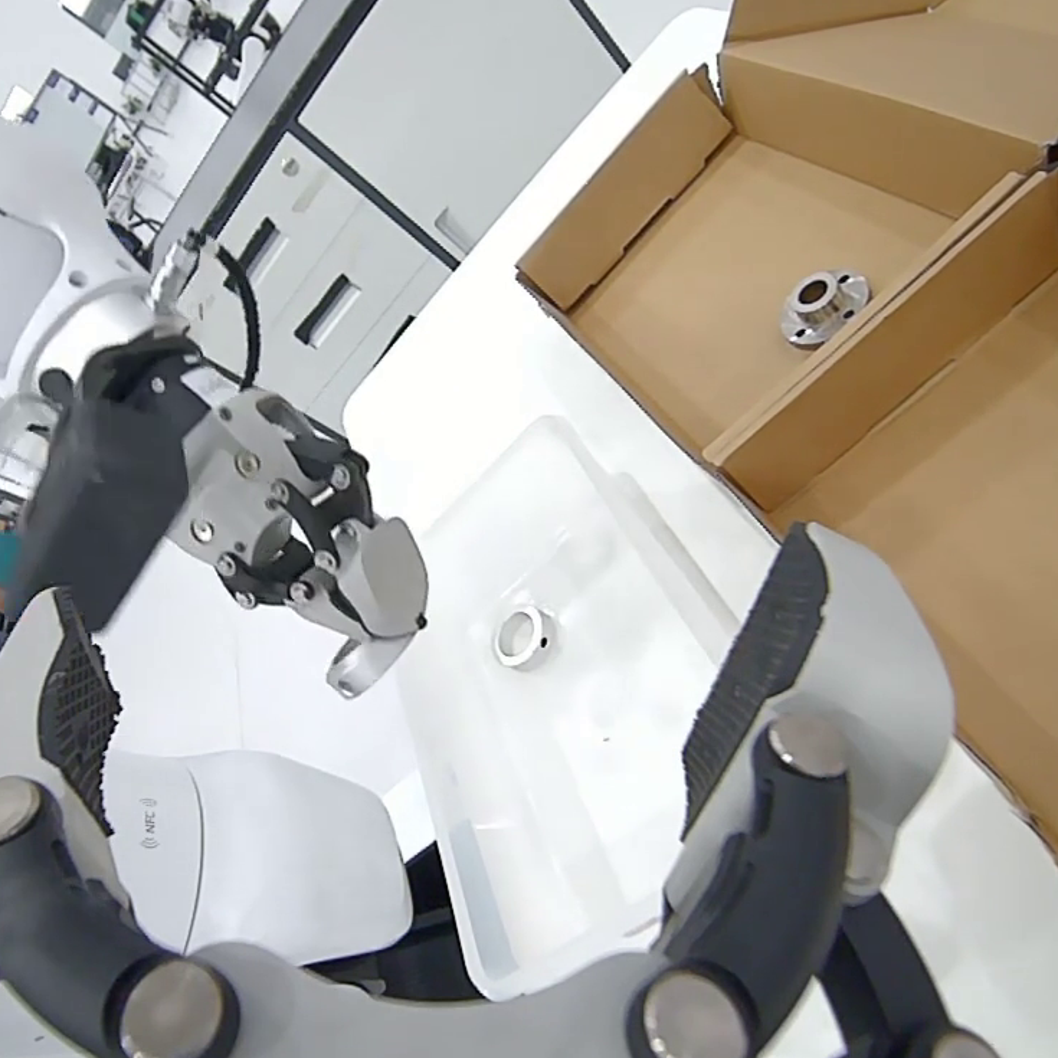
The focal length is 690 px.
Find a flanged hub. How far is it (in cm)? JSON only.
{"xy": [822, 305], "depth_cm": 42.6}
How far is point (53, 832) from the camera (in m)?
0.078
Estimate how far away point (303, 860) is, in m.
0.519
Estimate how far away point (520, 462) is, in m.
0.477
